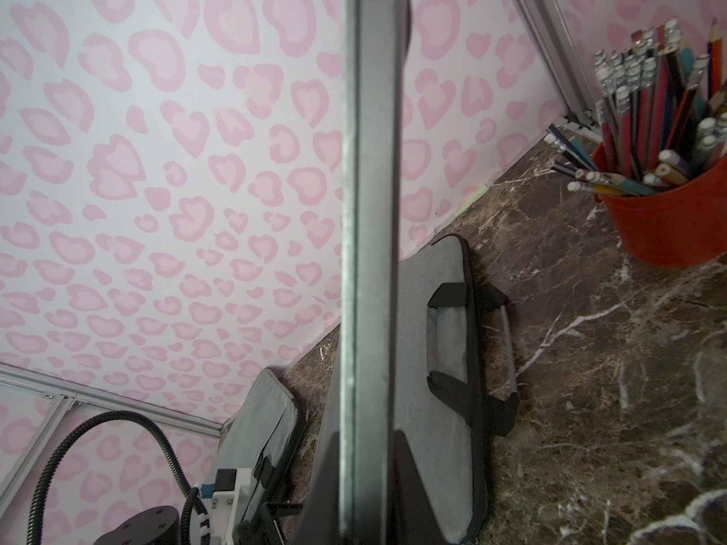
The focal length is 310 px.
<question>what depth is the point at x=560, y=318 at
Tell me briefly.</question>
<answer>Maybe 0.373 meters.</answer>
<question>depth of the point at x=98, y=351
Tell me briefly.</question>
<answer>0.734 meters or so.</answer>
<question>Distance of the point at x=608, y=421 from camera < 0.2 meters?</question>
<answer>Nope.</answer>
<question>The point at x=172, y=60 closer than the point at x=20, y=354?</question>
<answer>Yep.</answer>
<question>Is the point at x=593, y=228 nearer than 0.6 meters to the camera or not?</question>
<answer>Yep.</answer>
